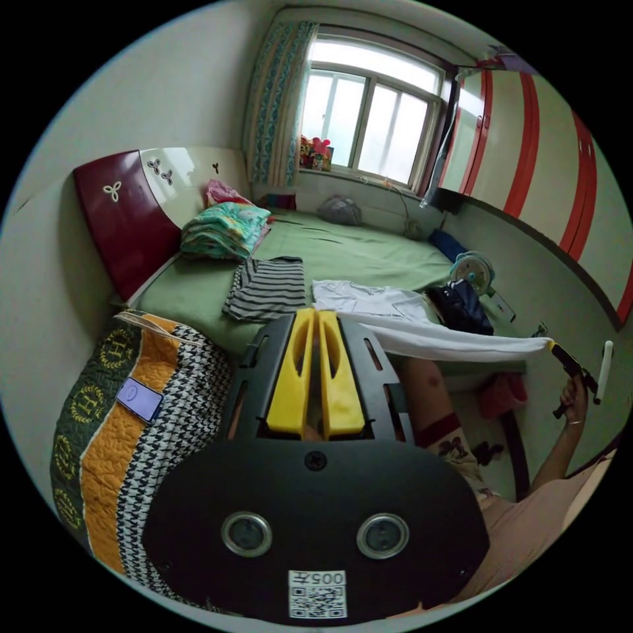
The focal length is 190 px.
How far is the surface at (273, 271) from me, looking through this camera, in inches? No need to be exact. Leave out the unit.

34

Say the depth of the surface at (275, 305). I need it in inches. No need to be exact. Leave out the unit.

29

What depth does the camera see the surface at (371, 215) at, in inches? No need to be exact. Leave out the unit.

74

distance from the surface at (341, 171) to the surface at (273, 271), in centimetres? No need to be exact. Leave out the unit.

167

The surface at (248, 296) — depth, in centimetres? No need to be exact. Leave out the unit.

72

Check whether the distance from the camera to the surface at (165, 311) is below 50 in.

yes

